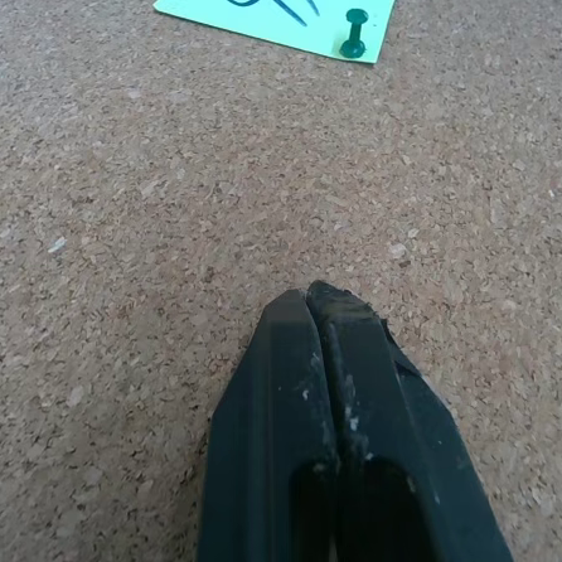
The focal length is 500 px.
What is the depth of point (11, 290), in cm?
10.5
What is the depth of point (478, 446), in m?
0.092
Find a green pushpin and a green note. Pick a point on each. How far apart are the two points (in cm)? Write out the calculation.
Green pushpin: at (353, 48), depth ≈ 15.5 cm
Green note: at (300, 10), depth ≈ 17.1 cm
Gap across the image ≈ 2.5 cm
Depth gap = 17.1 - 15.5 = 1.6 cm
Distance = √(gap across the image² + depth gap²) = √(2.5² + 1.6²) = 3.0 cm
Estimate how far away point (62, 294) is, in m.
0.105
